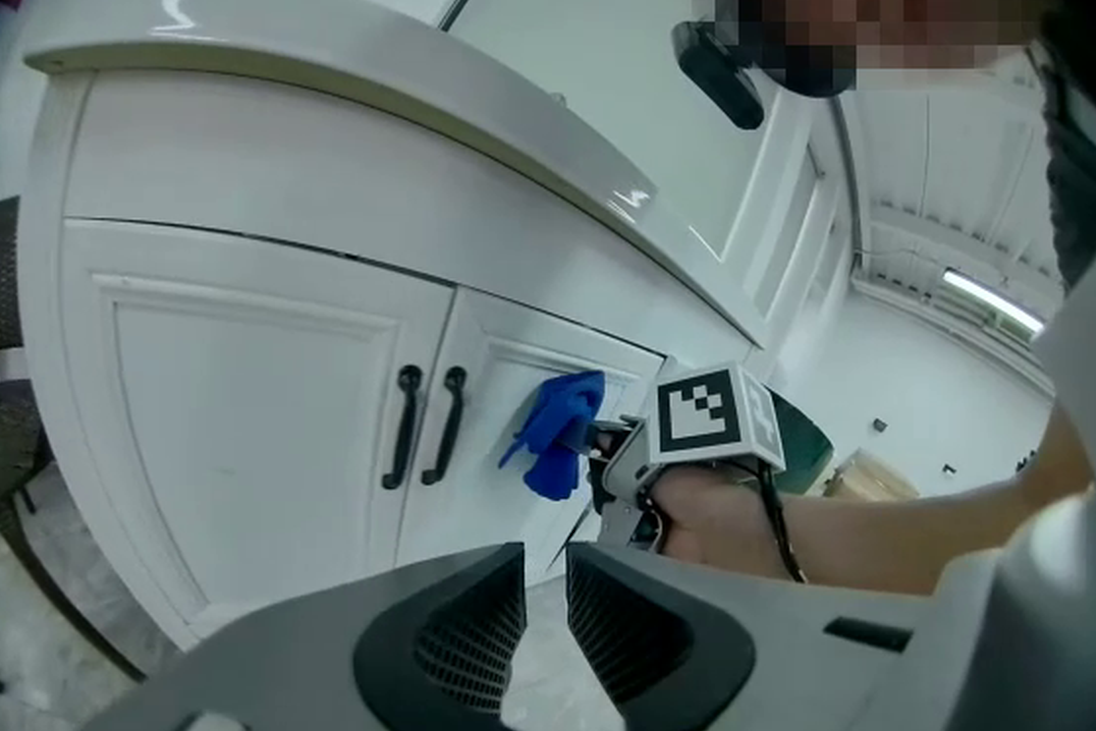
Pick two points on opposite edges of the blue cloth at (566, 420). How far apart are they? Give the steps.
Real size ≈ 13.9 cm
Edges: (531, 488), (593, 372)
Size in the image = √((593 - 531)² + (488 - 372)²) = 132 px
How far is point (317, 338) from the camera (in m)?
0.17
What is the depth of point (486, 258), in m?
0.20
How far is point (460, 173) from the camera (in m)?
0.16
